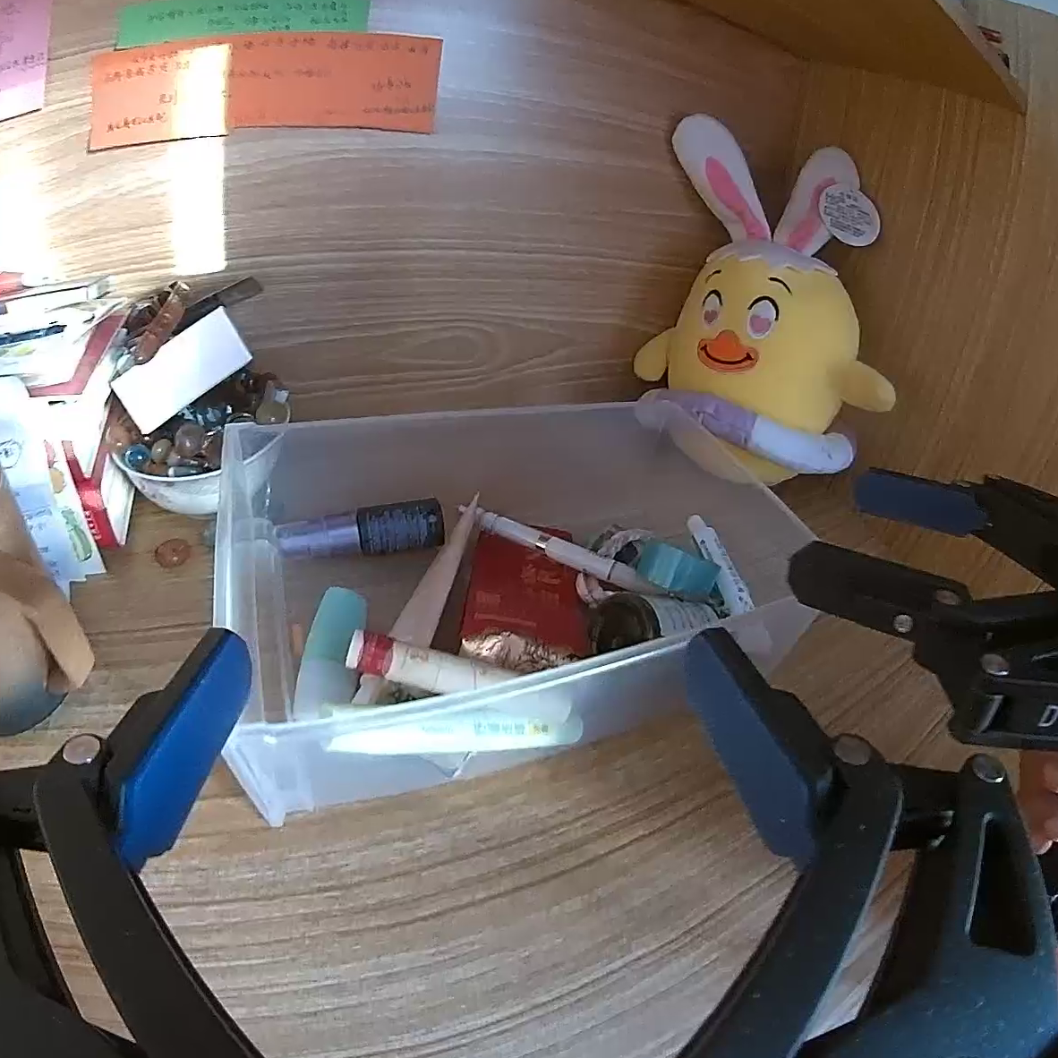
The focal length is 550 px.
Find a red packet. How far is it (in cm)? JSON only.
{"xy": [518, 596], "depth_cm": 25.1}
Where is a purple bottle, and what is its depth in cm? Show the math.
Pixel: (362, 529)
Opposite edges: (277, 546), (444, 521)
Span in the image = √((444 - 277)² + (546 - 521)²) = 169 px
Real span ≈ 8.8 cm
Depth = focal length × real span / span in the image = 550 × 8.8 / 169 = 28.6 cm
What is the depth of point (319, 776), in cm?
15.6
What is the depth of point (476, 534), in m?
0.305
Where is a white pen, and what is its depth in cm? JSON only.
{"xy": [550, 543], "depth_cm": 28.3}
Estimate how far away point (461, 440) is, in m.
0.287
